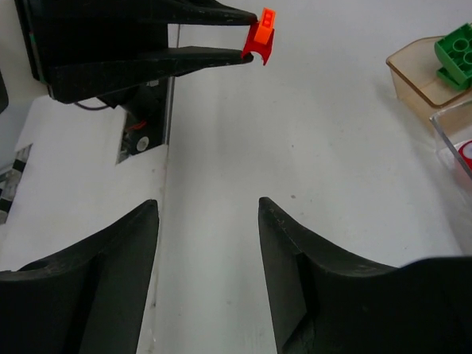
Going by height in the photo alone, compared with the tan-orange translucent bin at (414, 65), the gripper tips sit lower.
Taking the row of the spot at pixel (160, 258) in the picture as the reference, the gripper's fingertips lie above it.
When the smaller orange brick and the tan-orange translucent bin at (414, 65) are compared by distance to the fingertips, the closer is the smaller orange brick.
